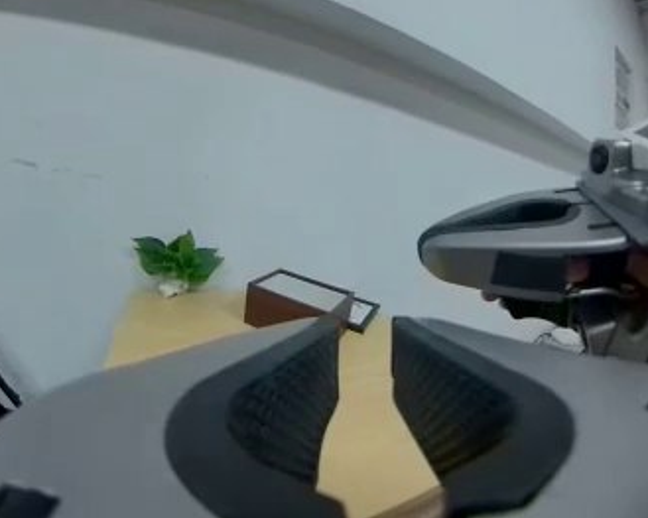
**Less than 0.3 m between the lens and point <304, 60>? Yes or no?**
No

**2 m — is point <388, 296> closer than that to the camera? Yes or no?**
Yes

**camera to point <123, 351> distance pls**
0.516 m

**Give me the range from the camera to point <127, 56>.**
0.546 m

